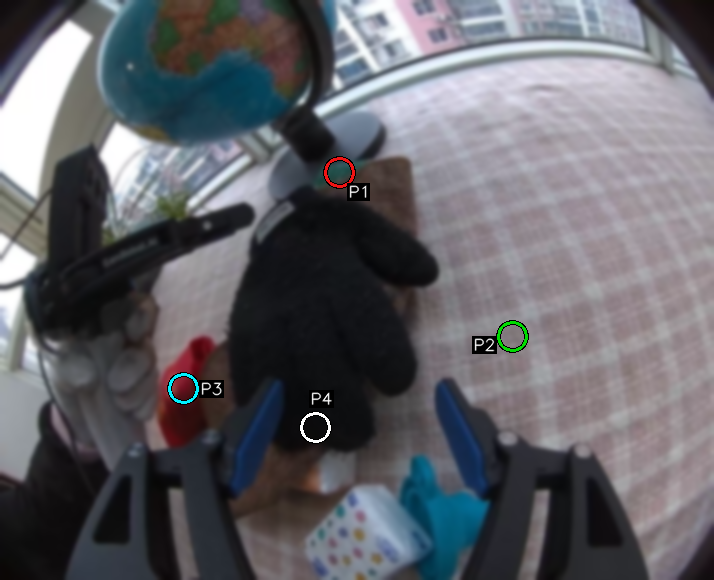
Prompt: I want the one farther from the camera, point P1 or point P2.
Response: Point P1

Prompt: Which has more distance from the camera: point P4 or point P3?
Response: Point P3

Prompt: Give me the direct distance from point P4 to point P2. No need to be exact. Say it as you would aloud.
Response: Five inches

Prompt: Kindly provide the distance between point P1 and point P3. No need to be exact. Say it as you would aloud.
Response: Ten inches

